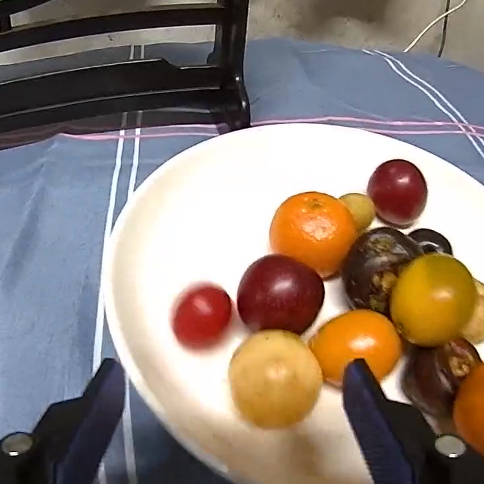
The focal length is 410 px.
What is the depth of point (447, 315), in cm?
14.9
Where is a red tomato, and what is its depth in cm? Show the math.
Position in the image: (204, 309)
Opposite edges: (202, 285), (202, 348)
Apparent size = 348 - 285 = 63 px
Real size ~ 2.7 cm
Distance from the camera = focal length * real size / apparent size = 410 * 2.7 / 63 = 17.6 cm
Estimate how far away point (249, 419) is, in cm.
15.0
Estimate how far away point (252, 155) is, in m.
0.263
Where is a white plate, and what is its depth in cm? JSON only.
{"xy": [197, 222], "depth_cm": 23.3}
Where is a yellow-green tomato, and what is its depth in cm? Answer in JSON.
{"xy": [433, 297], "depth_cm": 15.0}
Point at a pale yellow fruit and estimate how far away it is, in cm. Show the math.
Position in the image: (274, 375)
Opposite edges: (229, 379), (322, 379)
Apparent size = 322 - 229 = 93 px
Real size ~ 3.6 cm
Distance from the camera = focal length * real size / apparent size = 410 * 3.6 / 93 = 15.9 cm
